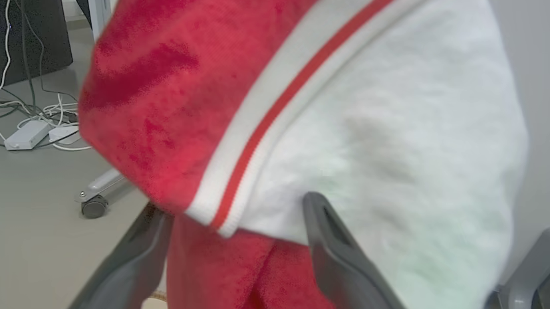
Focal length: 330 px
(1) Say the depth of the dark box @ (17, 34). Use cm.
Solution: 142.9 cm
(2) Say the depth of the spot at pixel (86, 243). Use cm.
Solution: 70.2 cm
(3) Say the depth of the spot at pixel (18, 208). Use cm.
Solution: 77.0 cm
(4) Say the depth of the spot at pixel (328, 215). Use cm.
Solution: 9.3 cm
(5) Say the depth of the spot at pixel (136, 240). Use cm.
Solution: 7.8 cm
